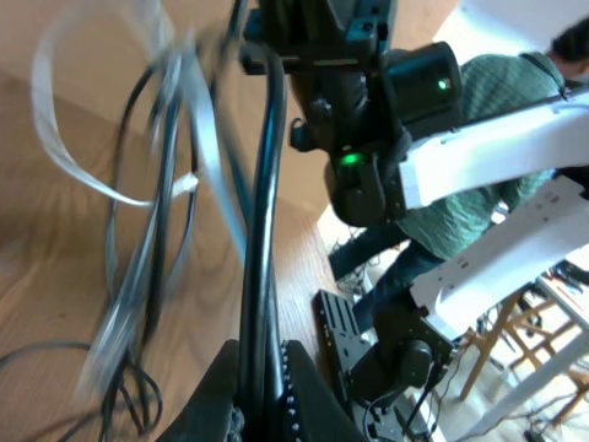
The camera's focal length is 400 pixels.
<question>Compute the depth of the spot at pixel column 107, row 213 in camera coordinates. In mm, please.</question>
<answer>581 mm</answer>
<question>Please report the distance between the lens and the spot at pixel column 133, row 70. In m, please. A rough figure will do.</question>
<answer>0.80 m</answer>
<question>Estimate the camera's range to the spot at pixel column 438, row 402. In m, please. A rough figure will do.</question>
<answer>2.04 m</answer>
